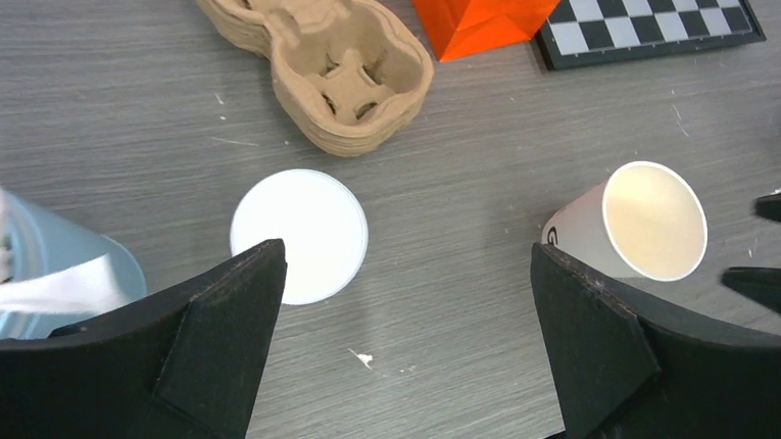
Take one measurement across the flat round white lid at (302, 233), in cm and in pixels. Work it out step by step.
Actual size ~ 9.3 cm
Edge pixels: (252, 186), (351, 279)
Size in the image = sqrt((351 - 252)**2 + (279 - 186)**2) = 136 px
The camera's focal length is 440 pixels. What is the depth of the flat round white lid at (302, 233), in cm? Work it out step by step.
Distance = focal length * actual size / size in the image = 440 * 9.3 / 136 = 30.1 cm
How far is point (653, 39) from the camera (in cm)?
49.0
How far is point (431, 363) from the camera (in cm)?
35.7
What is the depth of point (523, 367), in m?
0.375
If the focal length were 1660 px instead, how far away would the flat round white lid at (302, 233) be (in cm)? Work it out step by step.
Distance = focal length * actual size / size in the image = 1660 * 9.3 / 136 = 113.5 cm
